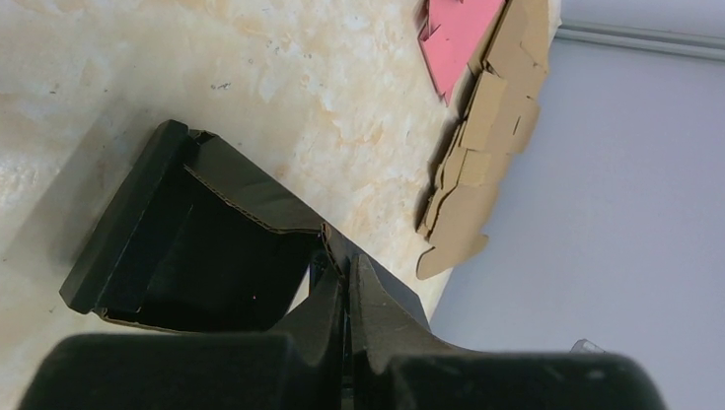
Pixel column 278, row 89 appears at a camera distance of 240 millimeters.
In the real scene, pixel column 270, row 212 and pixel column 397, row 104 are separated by 222 millimeters, point to point.
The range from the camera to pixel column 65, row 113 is 153 millimeters.
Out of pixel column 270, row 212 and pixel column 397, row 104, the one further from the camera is pixel column 397, row 104.
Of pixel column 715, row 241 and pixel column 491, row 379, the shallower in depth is pixel column 491, row 379.
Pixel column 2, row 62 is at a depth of 133 millimeters.
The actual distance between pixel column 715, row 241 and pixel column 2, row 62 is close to 814 millimeters.
